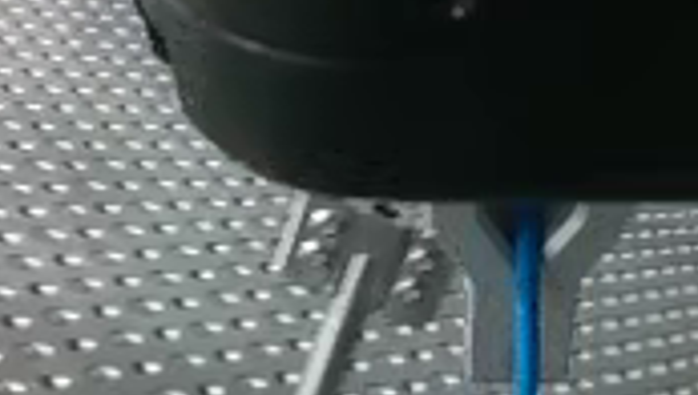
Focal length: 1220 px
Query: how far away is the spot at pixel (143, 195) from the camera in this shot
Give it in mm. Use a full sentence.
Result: Seen from the camera, the spot at pixel (143, 195) lies at a depth of 455 millimeters.
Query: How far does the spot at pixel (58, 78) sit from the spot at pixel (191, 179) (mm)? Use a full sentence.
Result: The spot at pixel (191, 179) and the spot at pixel (58, 78) sit about 81 millimeters from each other.
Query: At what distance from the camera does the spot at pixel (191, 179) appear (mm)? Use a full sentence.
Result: In this image, the depth of the spot at pixel (191, 179) is roughly 479 millimeters.
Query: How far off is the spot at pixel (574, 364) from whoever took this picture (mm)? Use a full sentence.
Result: The distance between the lens and the spot at pixel (574, 364) is 445 millimeters.
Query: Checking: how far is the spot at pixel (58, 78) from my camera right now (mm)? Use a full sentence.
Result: Along the camera's viewing axis, the spot at pixel (58, 78) is 517 millimeters out.
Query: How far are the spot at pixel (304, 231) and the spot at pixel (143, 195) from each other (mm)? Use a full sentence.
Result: The straight-line distance between the spot at pixel (304, 231) and the spot at pixel (143, 195) is 233 millimeters.
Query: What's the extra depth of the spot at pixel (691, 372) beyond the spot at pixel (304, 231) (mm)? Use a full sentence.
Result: The depth of the spot at pixel (691, 372) exceeds that of the spot at pixel (304, 231) by 236 millimeters.
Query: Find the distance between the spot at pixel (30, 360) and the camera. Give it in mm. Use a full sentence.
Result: The distance between the lens and the spot at pixel (30, 360) is 355 millimeters.
